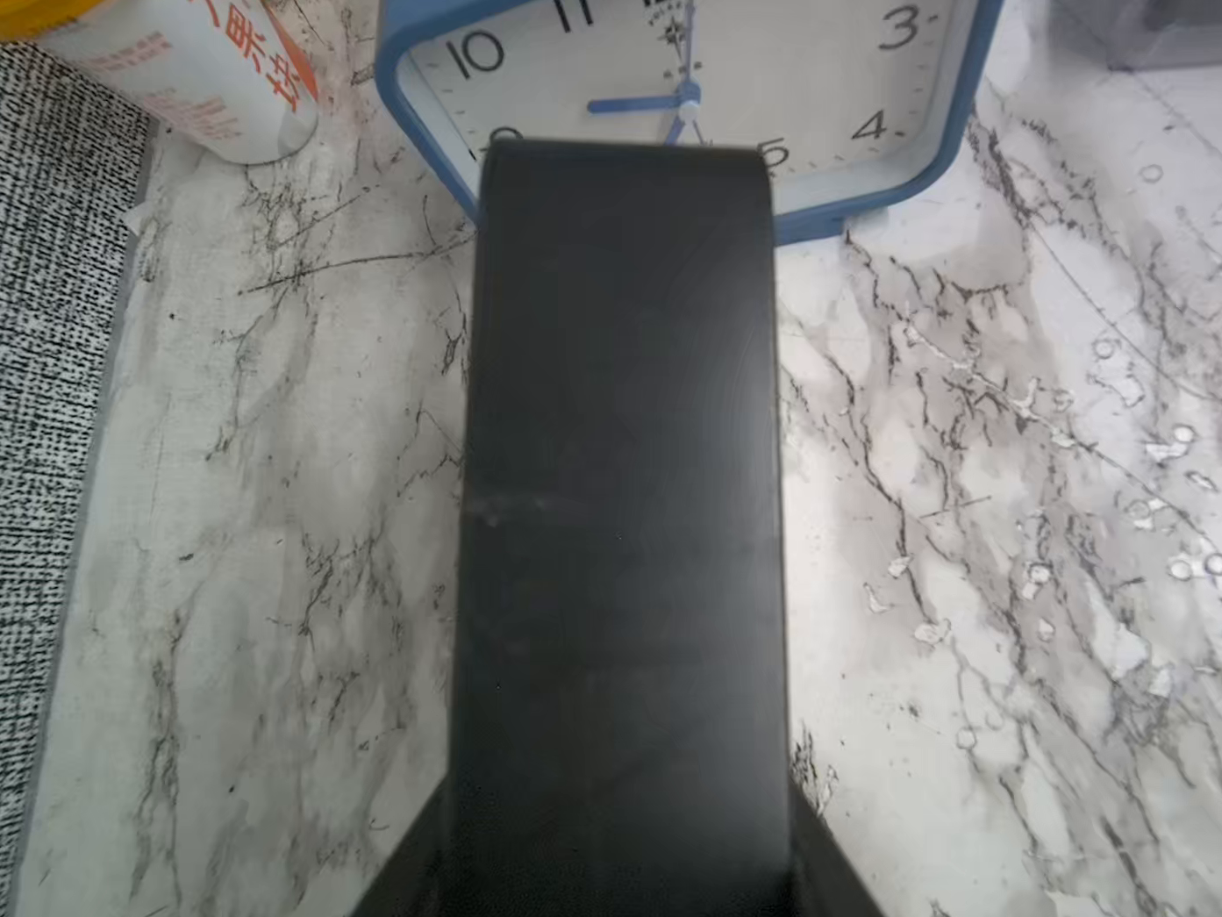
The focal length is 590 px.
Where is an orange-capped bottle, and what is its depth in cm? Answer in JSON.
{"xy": [136, 9], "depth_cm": 20.3}
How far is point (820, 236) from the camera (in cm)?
19.9
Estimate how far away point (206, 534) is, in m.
0.247
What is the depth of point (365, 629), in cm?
21.7
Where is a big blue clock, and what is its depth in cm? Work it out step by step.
Pixel: (701, 43)
Endpoints: (375, 76), (980, 76)
Apparent span = 980 − 375 = 605 px
Real span ≈ 14.7 cm
Depth = focal length × real span / apparent span = 590 × 14.7 / 605 = 14.3 cm
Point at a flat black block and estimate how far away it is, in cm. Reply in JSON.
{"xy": [618, 500], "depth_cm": 7.0}
